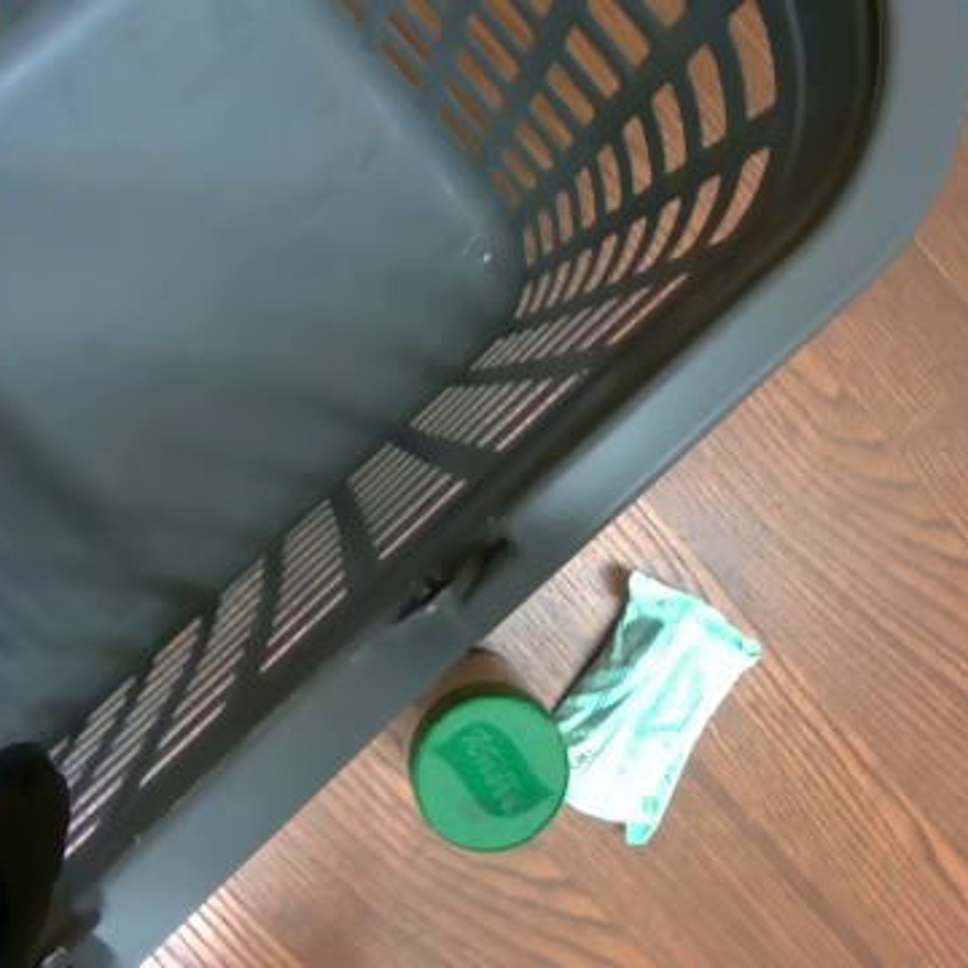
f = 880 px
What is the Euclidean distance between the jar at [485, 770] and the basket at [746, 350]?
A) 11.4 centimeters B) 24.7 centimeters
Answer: B) 24.7 centimeters
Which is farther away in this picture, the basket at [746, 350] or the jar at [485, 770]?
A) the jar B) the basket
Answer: A) the jar
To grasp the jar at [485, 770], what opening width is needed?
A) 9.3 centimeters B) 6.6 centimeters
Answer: B) 6.6 centimeters
